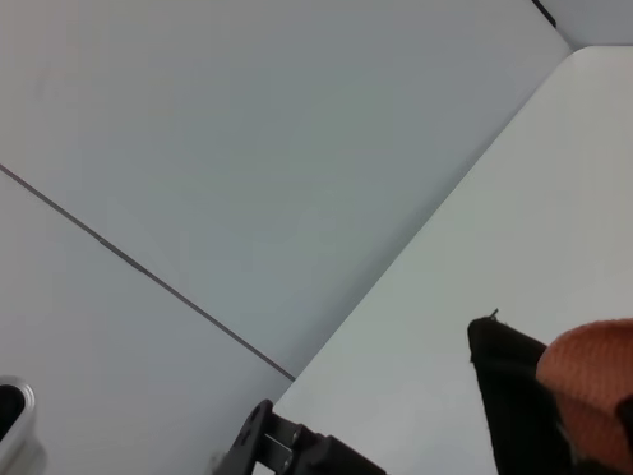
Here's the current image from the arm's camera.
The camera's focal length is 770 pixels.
The camera sees the point at <115, 374> at a depth of 26.0 in.
Of the two, the point at <91, 5> and the point at <271, 281>, the one nearest the camera is the point at <91, 5>.
In the real scene, the point at <253, 24> and the point at <126, 188> are separated by 6.5 in, point to point.
The point at <629, 120> sits 22.5 in from the camera.
